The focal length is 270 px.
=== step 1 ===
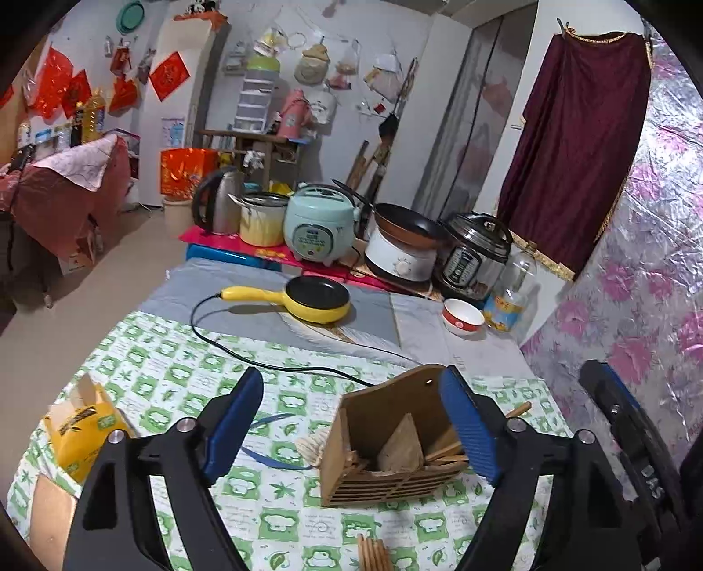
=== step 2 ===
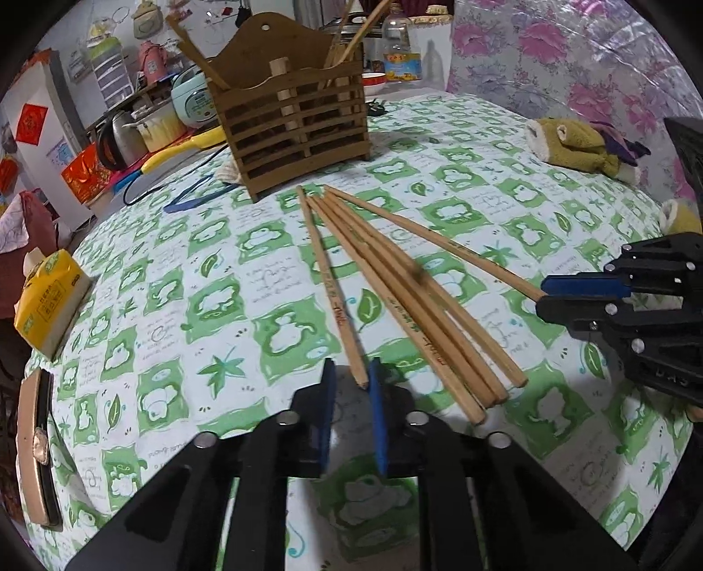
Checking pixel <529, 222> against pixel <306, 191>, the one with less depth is pixel <529, 222>.
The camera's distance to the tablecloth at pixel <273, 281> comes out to 17.2 cm.
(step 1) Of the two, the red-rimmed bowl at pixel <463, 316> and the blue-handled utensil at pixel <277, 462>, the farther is the red-rimmed bowl.
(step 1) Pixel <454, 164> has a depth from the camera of 195.0 cm.
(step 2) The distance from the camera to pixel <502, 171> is 23.1 cm.
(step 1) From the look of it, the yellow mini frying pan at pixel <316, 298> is 58.3 cm from the camera.
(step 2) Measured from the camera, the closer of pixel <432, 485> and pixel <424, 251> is pixel <432, 485>.
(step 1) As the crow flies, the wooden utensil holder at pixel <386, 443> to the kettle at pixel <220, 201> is 82.2 cm.
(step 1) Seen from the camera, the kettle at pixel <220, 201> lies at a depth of 75.5 cm.
